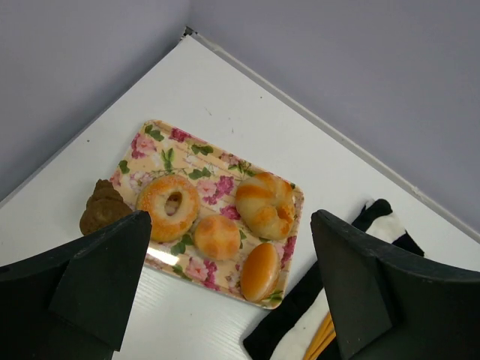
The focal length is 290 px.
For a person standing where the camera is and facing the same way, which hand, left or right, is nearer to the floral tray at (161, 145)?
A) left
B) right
A
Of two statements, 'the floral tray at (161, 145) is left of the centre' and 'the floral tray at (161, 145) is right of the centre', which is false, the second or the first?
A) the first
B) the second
B
